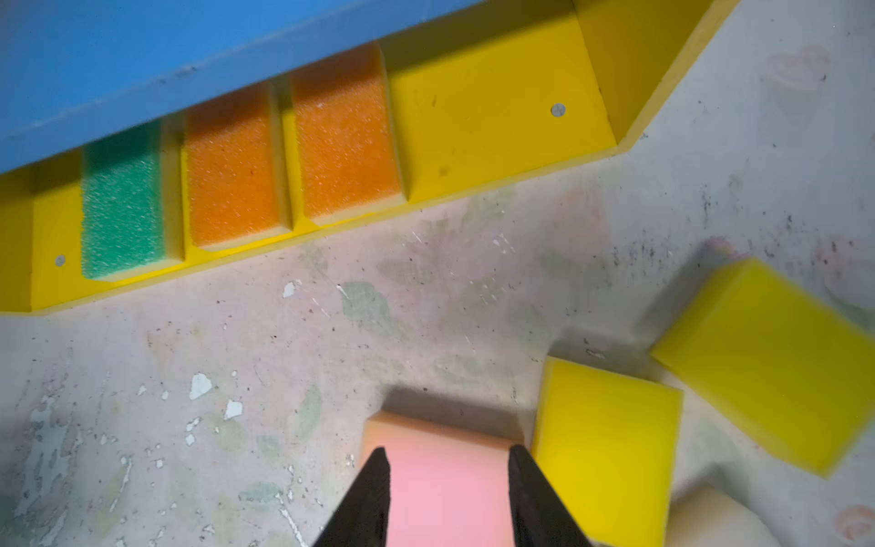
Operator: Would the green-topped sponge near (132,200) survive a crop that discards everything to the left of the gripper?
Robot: No.
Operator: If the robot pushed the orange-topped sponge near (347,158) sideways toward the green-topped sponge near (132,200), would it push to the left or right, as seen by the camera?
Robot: Left.
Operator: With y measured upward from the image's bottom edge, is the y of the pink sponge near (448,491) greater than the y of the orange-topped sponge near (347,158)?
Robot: No.
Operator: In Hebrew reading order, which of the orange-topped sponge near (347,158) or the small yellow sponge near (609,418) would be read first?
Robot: The small yellow sponge.
